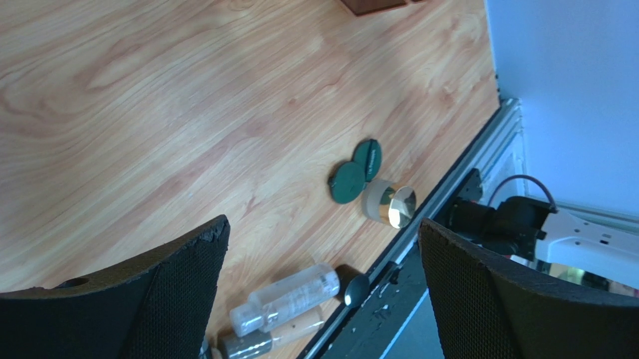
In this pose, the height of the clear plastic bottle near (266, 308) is 1.6 inches.
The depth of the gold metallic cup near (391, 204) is 15.3 inches.
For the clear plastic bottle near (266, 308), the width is 1.5 inches.
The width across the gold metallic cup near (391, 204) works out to 2.7 inches.
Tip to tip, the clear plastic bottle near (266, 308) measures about 4.7 inches.
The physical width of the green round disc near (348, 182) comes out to 2.1 inches.
